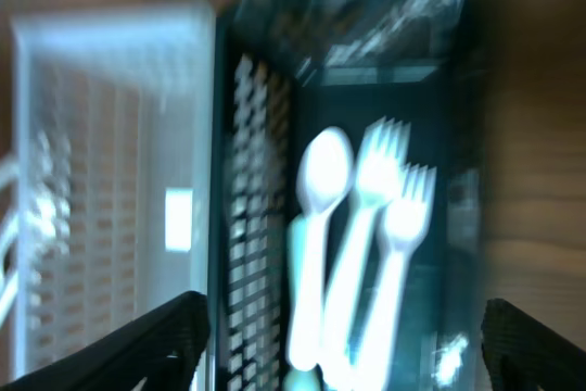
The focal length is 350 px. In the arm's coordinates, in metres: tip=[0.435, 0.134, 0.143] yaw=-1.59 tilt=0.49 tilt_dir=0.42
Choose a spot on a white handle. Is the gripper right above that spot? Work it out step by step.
White handle: pixel (376, 349)
Where the gripper would land: (391, 251)
Error right in the picture ≈ -0.009 m
Error up in the picture ≈ -0.064 m
Picture right, in the arm's axes = (cos(yaw), sin(yaw)) = (cos(-1.59), sin(-1.59)) = (-0.019, -1.000)
Picture up, in the arm's axes = (-sin(yaw), cos(yaw)) = (1.000, -0.019)
Move = error right * picture right + error up * picture up = -0.009 * (-0.019, -1.000) + (-0.064) * (1.000, -0.019) = (-0.064, 0.010) m
Target = tip + move = (0.435, 0.134) + (-0.064, 0.010) = (0.371, 0.144) m
Distance to move = sqrt((-0.064)^2 + 0.010^2) = 0.065 m
Lined up (within 0.02 m)? 0.065 >= 0.02, so no
